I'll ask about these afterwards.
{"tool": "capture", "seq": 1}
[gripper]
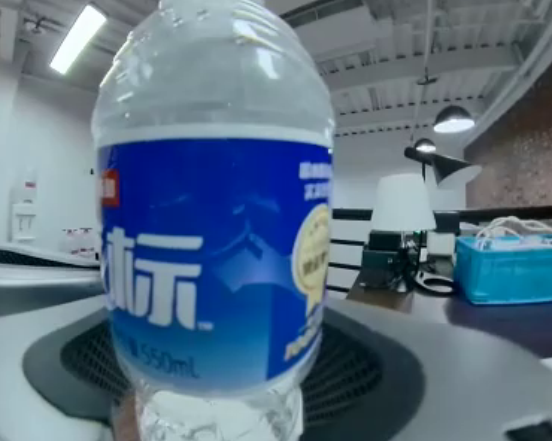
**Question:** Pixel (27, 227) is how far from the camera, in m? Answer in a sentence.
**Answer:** Pixel (27, 227) lies at roughly 1.72 metres from the camera.

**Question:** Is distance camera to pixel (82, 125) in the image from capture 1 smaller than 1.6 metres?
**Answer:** No.

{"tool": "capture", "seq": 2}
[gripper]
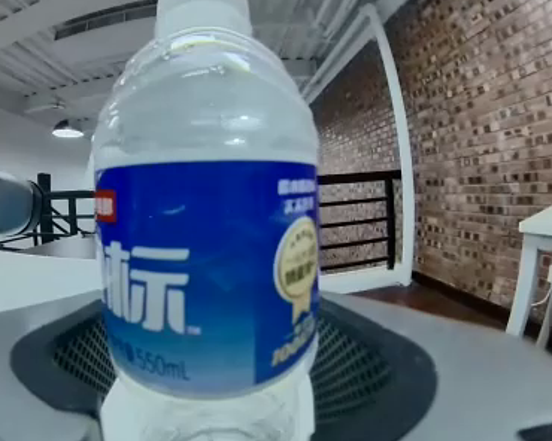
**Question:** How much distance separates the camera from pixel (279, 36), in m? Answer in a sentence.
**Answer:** As far as I can tell, pixel (279, 36) is 2.31 metres from the camera.

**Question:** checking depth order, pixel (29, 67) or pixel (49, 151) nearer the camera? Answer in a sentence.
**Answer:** In the comparison between pixel (29, 67) and pixel (49, 151), the closer to the camera is pixel (29, 67).

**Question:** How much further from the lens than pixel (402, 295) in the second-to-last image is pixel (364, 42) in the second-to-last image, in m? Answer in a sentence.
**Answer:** The front-to-back separation from pixel (402, 295) in the second-to-last image back to pixel (364, 42) in the second-to-last image is 1.18 metres.

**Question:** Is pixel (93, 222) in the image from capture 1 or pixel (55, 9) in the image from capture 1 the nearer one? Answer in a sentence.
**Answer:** When pixel (93, 222) in the image from capture 1 and pixel (55, 9) in the image from capture 1 are compared by distance to the camera, the closer is pixel (55, 9) in the image from capture 1.

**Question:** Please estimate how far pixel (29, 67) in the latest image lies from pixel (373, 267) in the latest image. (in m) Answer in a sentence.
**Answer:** A straight line from pixel (29, 67) in the latest image to pixel (373, 267) in the latest image would be 4.77 metres long.

